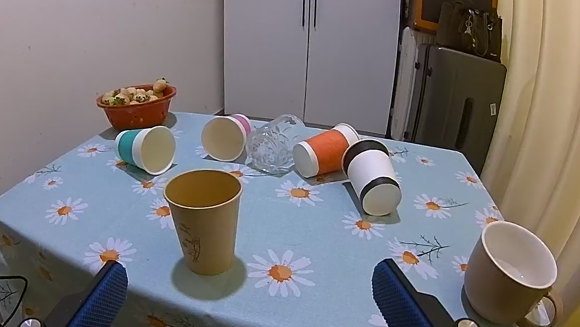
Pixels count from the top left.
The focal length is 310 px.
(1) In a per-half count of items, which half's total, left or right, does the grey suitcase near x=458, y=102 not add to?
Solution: left
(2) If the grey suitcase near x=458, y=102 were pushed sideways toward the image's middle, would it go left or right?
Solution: left
